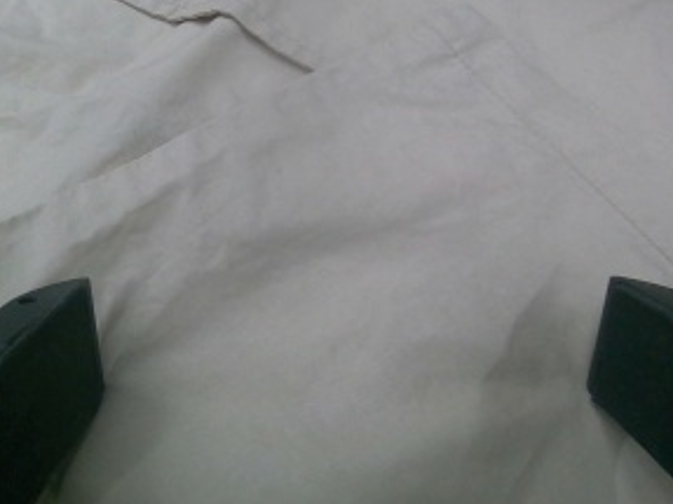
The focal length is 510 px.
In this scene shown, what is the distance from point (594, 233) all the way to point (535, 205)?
13 mm

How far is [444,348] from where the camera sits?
0.097 metres

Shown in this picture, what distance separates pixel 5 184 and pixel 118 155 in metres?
0.026

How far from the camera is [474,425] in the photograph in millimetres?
91

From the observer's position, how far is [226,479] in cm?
8.2

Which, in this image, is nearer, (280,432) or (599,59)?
(280,432)

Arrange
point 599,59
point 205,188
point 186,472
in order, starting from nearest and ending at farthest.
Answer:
point 186,472 → point 205,188 → point 599,59

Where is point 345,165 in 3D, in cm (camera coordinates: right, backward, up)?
(0.2, -11.3, 1.9)

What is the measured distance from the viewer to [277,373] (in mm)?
92

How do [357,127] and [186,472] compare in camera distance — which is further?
[357,127]

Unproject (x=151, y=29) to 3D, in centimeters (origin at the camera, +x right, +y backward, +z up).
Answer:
(-5.0, -13.4, 6.0)

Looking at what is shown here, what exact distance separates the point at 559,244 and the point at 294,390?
63mm

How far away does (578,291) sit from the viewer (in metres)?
0.106

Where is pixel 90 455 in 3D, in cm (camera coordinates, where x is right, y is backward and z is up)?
(-4.2, -8.3, -3.5)

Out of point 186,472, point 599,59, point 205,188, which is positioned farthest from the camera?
point 599,59

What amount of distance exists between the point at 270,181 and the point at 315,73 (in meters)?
0.034

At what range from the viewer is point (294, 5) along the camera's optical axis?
138mm

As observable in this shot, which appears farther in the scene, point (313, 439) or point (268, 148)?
point (268, 148)

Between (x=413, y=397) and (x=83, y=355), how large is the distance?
0.184 ft

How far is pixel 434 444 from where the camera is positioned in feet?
0.292

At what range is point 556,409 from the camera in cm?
9.4

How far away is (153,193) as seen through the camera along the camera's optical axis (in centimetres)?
10.3

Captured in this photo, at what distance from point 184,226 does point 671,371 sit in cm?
8.4
